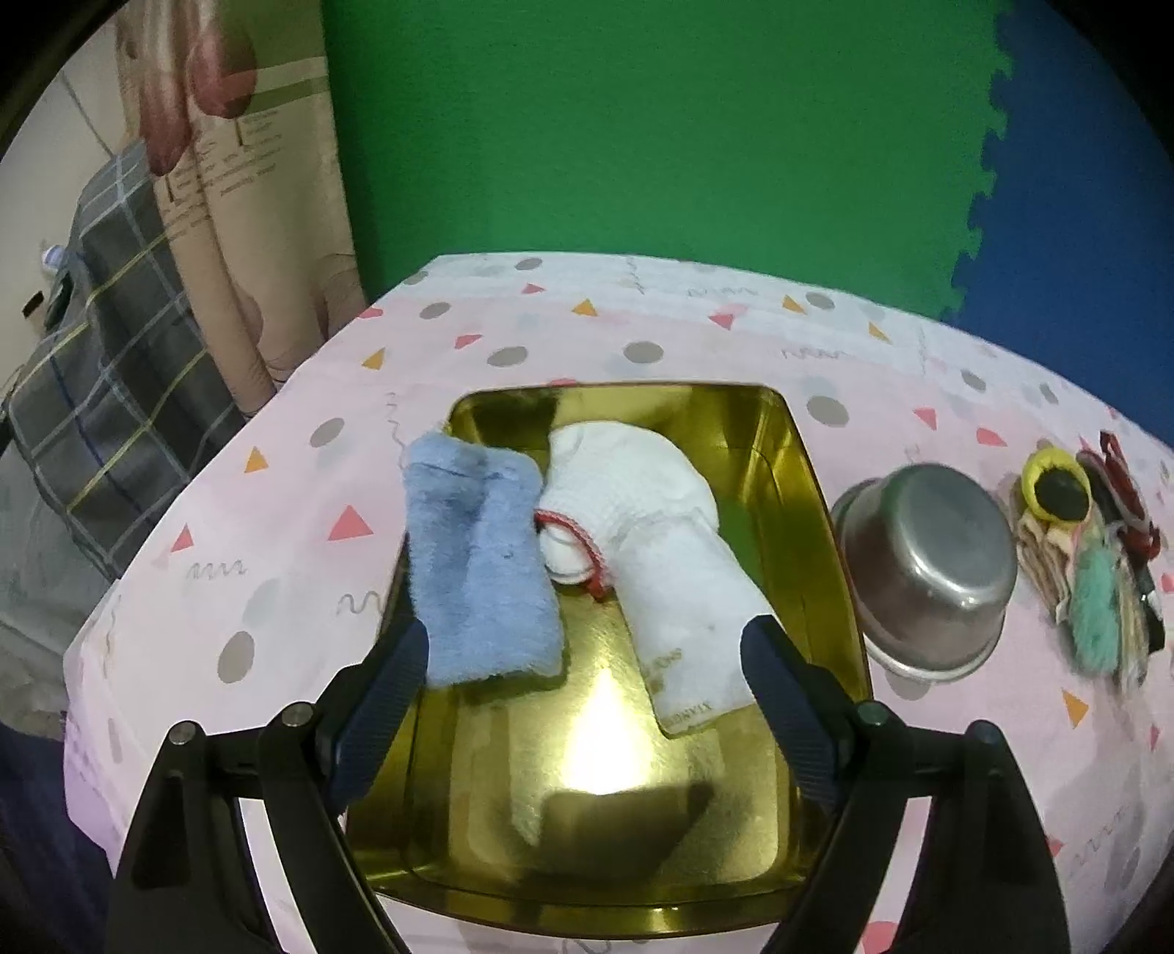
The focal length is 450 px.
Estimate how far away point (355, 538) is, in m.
0.236
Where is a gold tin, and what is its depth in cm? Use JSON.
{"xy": [540, 806], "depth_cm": 14.9}
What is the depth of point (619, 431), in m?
0.235
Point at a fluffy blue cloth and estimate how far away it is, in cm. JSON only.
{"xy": [483, 594], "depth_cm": 17.4}
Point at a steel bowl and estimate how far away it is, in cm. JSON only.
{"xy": [927, 544], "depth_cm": 16.1}
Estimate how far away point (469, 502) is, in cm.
18.8
